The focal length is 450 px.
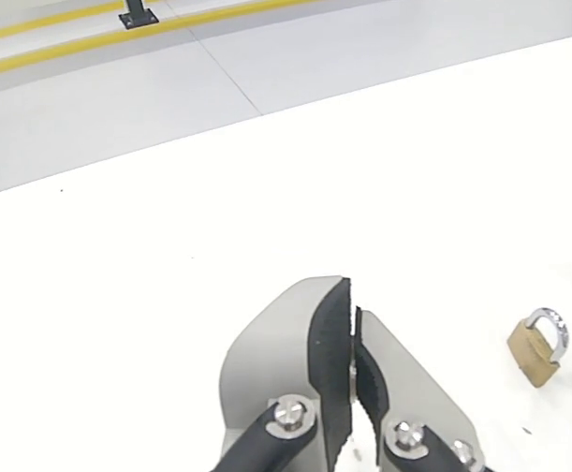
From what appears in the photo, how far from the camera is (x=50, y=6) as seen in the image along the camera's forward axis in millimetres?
2032

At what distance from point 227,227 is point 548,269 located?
11.78 inches

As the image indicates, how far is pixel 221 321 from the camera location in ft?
1.21

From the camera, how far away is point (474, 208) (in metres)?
0.44

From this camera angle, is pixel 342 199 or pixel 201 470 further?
pixel 342 199

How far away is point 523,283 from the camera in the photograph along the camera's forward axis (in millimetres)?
369

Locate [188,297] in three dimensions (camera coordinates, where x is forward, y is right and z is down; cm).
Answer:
(38.8, -8.1, 5.2)

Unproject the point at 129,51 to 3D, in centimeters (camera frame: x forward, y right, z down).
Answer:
(195.7, -58.6, -69.2)

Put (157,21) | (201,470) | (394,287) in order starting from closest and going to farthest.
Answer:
1. (201,470)
2. (394,287)
3. (157,21)

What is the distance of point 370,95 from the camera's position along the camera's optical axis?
57.6cm

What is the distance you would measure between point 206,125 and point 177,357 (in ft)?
4.46

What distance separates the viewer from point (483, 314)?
13.82 inches

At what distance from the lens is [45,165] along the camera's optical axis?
5.058 ft

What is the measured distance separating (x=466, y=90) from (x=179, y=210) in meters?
0.39

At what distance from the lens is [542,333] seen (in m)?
0.30

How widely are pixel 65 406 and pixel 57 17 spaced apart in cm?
220.1

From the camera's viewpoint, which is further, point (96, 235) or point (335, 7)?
point (335, 7)

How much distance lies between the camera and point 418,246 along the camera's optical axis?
407mm

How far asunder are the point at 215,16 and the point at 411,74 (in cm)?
89.2

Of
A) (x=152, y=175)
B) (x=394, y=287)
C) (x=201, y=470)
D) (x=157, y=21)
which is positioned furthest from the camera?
(x=157, y=21)

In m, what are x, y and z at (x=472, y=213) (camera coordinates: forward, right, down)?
(0.431, 0.183, -0.024)

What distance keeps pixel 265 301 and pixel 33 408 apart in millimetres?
184

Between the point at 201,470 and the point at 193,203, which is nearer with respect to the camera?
the point at 201,470
